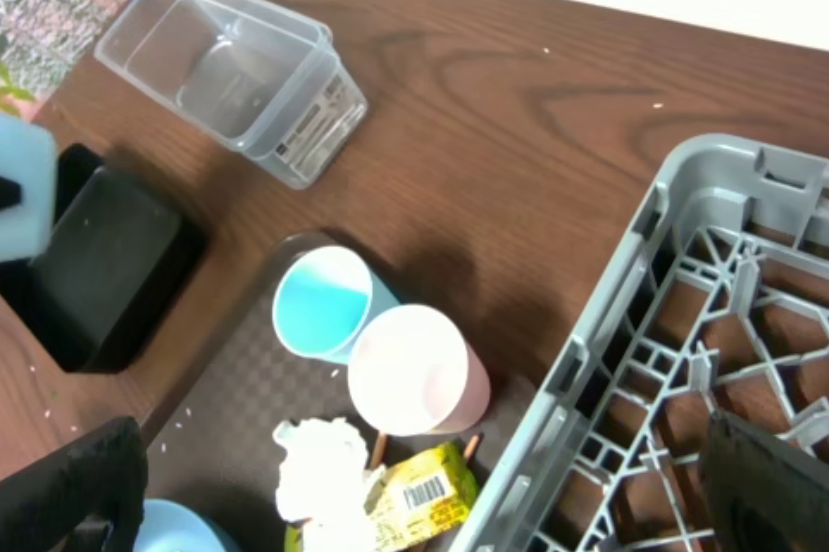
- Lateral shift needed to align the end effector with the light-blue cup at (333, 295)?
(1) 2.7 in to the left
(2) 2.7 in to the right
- 1
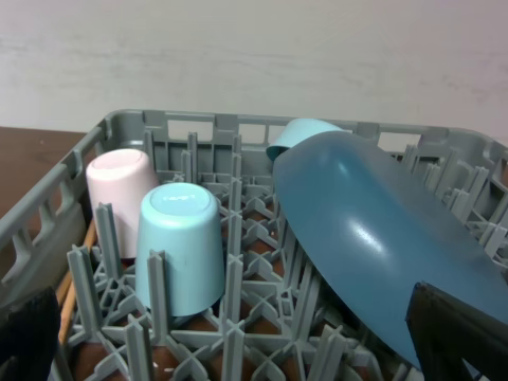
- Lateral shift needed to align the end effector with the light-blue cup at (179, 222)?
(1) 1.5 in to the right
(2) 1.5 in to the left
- 2
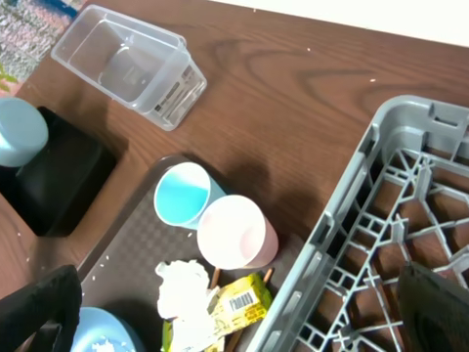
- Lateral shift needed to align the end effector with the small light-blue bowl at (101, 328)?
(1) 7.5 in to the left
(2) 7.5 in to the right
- 1
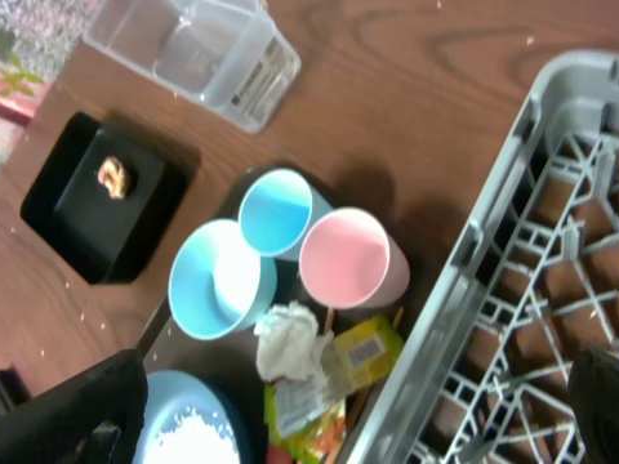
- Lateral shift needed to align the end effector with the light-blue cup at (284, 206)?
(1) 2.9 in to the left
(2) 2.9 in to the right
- 1
